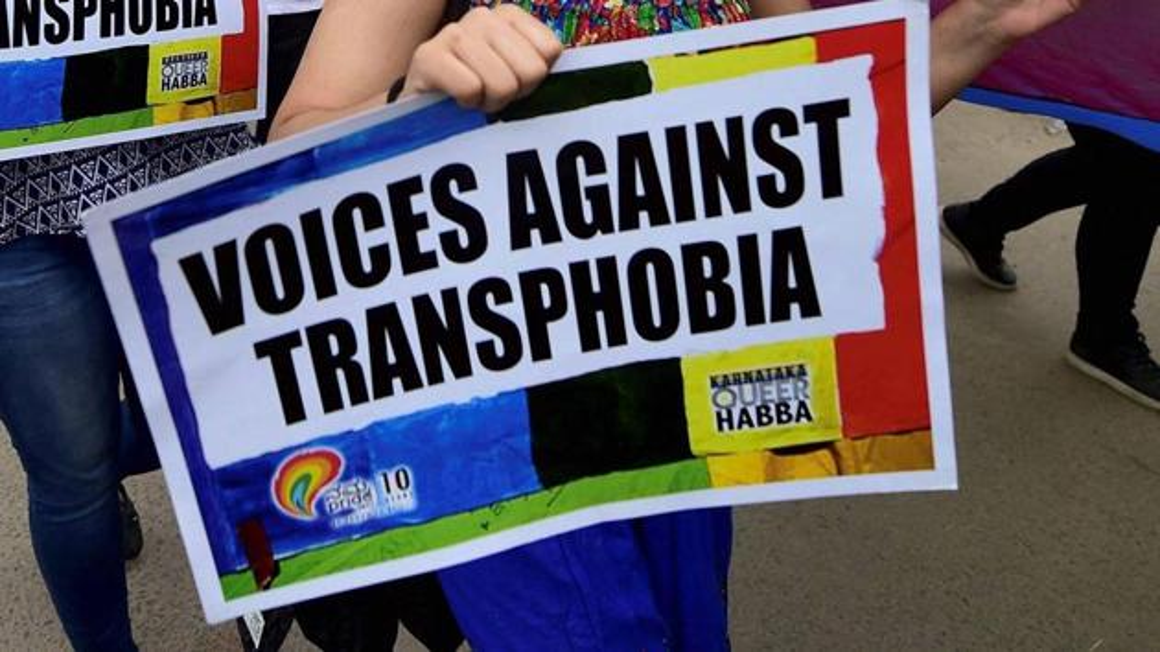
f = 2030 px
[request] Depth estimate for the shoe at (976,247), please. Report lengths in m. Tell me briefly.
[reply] Somewhere near 3.43 metres.
